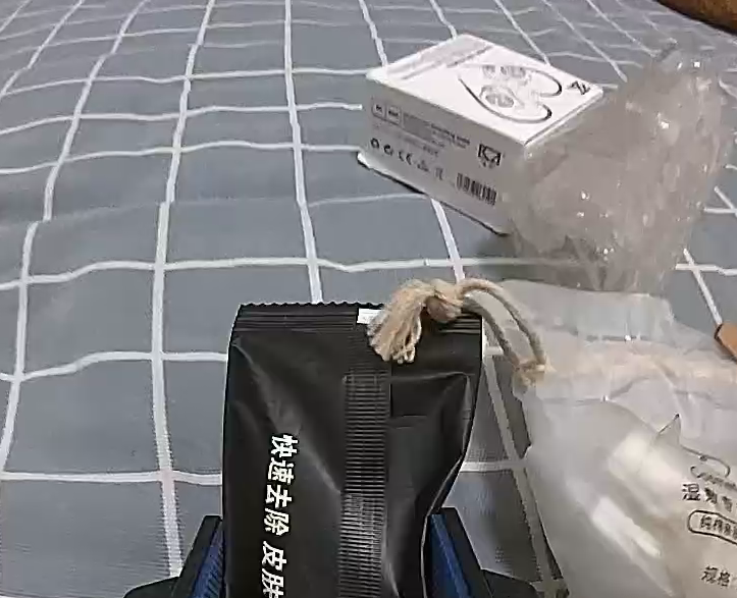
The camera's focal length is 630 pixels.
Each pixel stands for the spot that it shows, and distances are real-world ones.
The Euclidean distance from point x=94, y=172 to point x=52, y=360 measures 3.6 in.
Of the pair point x=29, y=47 and point x=94, y=172, the one farther out is point x=29, y=47.
Point x=703, y=496 lies at roughly 4.4 in from the camera.
